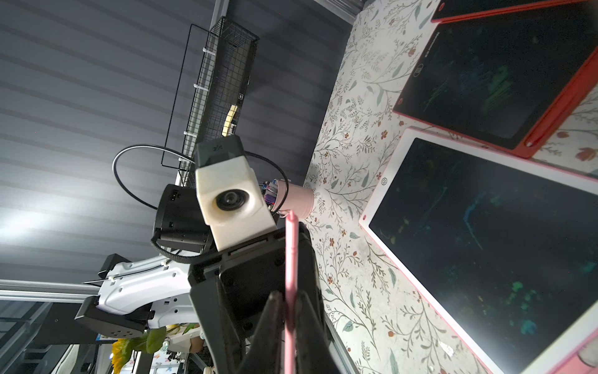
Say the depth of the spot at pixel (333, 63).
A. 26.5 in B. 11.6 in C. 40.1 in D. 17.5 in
A
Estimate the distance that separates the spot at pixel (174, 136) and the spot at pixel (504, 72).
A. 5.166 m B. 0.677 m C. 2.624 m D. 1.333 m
B
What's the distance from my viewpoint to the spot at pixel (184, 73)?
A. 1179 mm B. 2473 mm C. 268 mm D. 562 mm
D
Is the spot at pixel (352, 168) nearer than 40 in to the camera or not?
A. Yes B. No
A
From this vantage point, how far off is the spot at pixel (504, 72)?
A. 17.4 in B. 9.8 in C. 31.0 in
B
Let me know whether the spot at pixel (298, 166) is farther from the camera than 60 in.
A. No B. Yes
A
